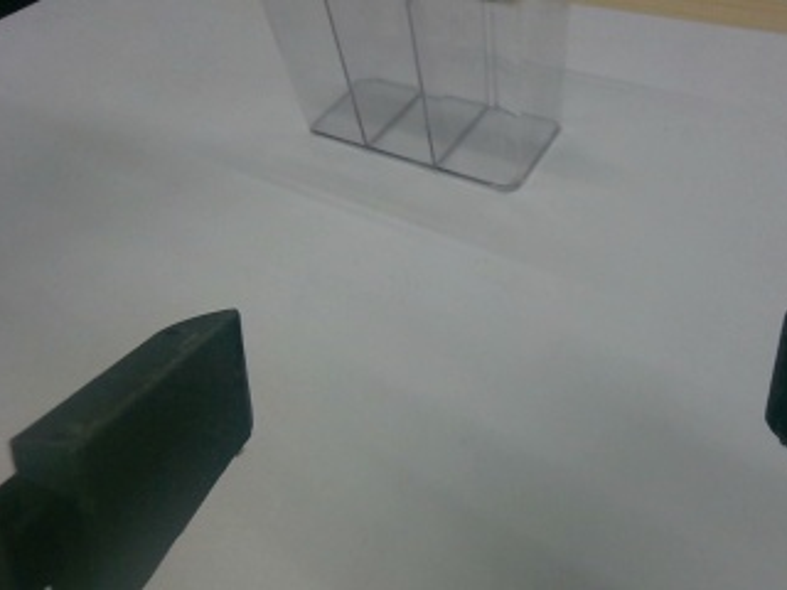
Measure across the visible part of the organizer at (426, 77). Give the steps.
Real span ≈ 13.0 cm
Opposite edges: (298, 94), (559, 94)
Span in pixels = 559 − 298 = 261 px
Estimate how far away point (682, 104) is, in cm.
27.6
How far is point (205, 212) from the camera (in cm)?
26.3
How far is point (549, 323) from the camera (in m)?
0.203
